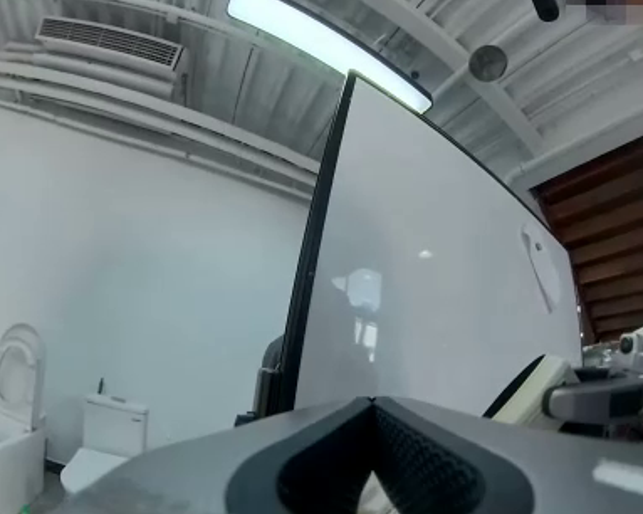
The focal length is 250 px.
Tell me the distance from the viewpoint to the spot at <358, 244>. Report lengths in m.
0.3

What's the depth to the spot at <281, 153> (m)?
1.8

In this picture, how far from the camera is the spot at <402, 78> (m)?
1.1

Given 4 m, is the spot at <222, 301> nearer the camera than that?
yes

Measure the straight-line distance from the spot at <281, 153> to the spot at <358, 244>. Report lengths in m.
1.6

What depth does the camera see the spot at <172, 108> at (m)?
1.5

In this photo, does the spot at <299, 88> lie less than 4 m from the point the shot was taken from?
yes

Say the depth of the spot at <486, 153>. Report lengths in m.
1.7

